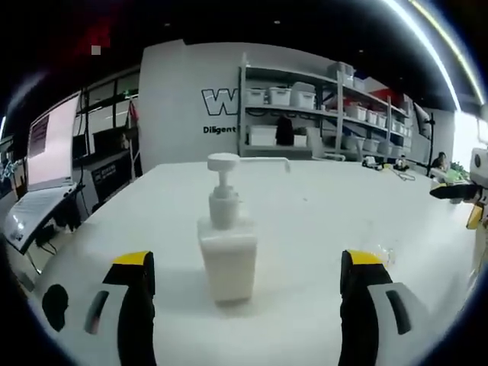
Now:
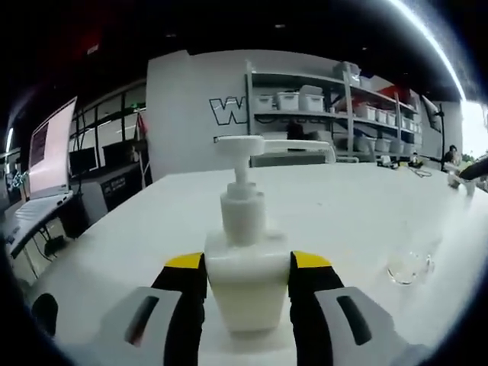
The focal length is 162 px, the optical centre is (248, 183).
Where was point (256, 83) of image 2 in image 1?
[249, 76]
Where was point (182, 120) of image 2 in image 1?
[174, 109]
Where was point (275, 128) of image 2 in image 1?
[265, 121]
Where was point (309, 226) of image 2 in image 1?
[291, 218]
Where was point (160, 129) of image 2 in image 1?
[151, 117]
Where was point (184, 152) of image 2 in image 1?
[173, 141]
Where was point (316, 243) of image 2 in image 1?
[296, 233]
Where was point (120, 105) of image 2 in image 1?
[112, 92]
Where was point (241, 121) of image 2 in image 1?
[232, 113]
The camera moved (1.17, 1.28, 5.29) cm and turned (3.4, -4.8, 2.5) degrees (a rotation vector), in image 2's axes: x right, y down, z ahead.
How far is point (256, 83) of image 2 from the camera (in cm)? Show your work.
Match in image 1: (249, 76)
Lens distortion: too large to triangulate
Estimated depth ≈ 210.5 cm
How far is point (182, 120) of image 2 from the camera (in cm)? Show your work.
Match in image 1: (174, 109)
Lens distortion: too large to triangulate
Estimated depth ≈ 231.5 cm
